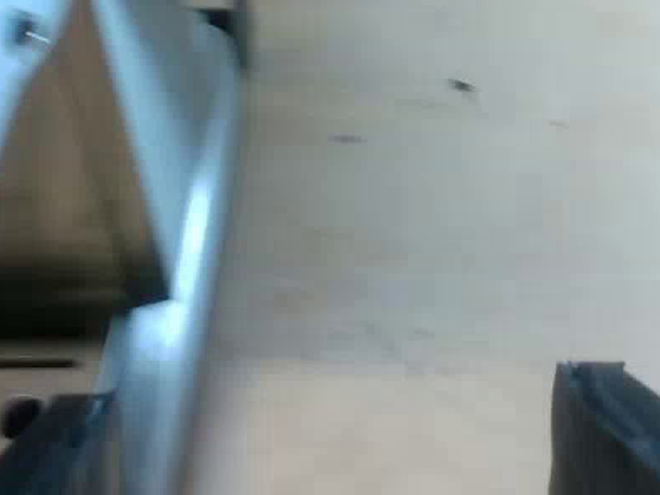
[request] Tell me whether the surface at column 113, row 490 is closer to the camera than the pale wooden table at column 469, row 217.
A) Yes
B) No
[reply] A)
[request] Need to know if the surface at column 628, row 192 is further from the camera than the surface at column 32, row 341.
A) No
B) Yes
[reply] B)
[request] From where this photo was taken, how far away is the surface at column 413, row 494?
A) 8.3 inches
B) 17.0 inches
[reply] B)
[request] Tell me the distance between the camera and the surface at column 158, row 371.
A) 59.8 inches
B) 8.5 inches
C) 31.2 inches
D) 16.3 inches
[reply] D)
